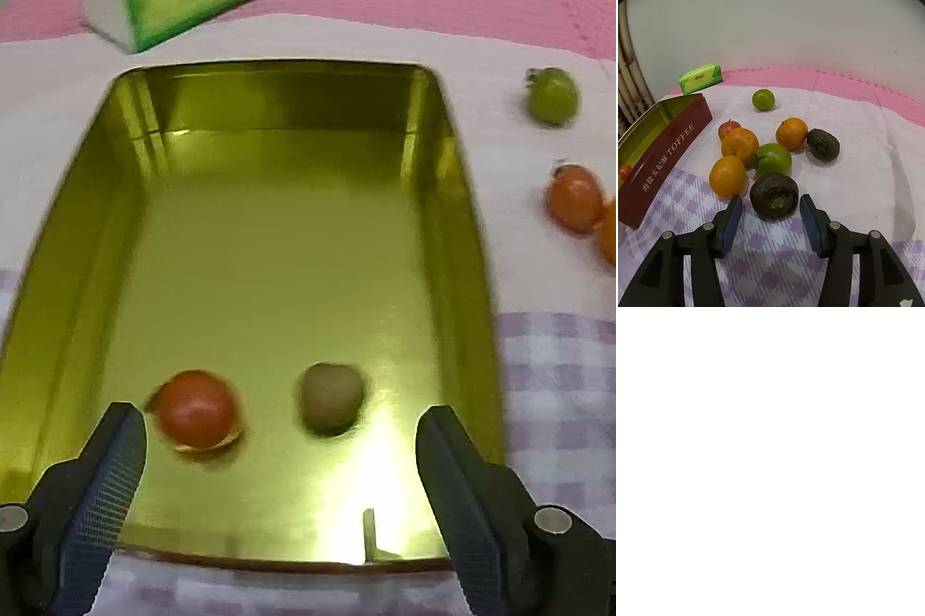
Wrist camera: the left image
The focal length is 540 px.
Width of the brownish fruit located at (329, 397) greater than 2 inches? -> no
For this image, determine the depth of the gold tin located at (437, 169). -> 9.9 inches
How far off is the red tomato located at (194, 409) from whoever took this picture? -> 7.1 inches
